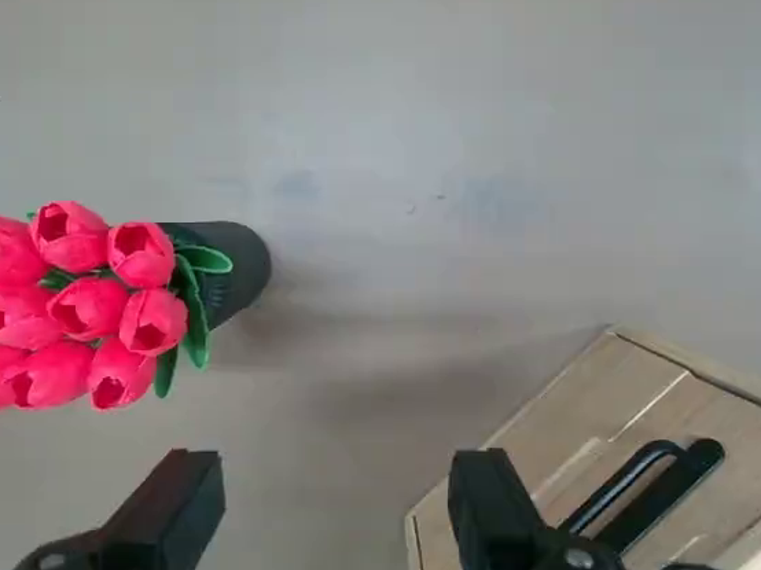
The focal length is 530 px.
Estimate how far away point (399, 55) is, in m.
0.56
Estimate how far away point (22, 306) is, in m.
0.25
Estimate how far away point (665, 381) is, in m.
0.45
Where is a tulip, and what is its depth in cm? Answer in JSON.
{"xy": [70, 234], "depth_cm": 24.7}
